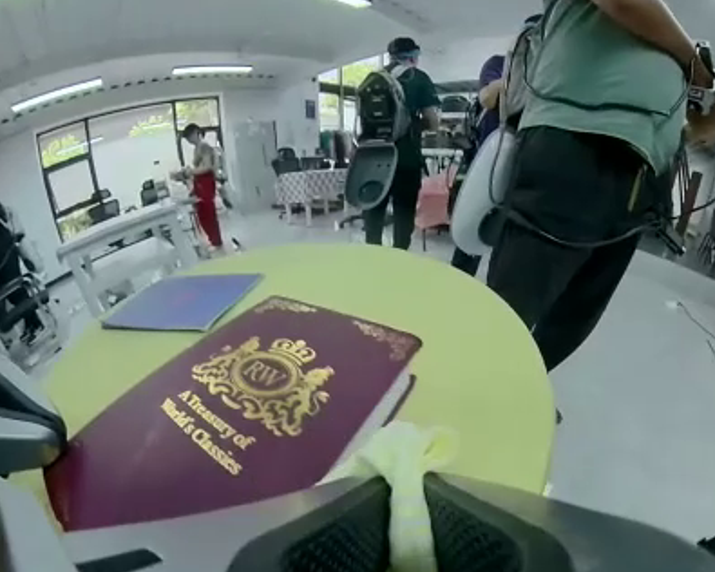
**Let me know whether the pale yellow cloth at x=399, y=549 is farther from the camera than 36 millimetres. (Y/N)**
Y

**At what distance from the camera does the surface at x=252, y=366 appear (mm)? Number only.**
173

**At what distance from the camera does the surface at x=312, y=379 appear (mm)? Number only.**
158

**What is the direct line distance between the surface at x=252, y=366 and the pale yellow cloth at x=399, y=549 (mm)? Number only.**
137

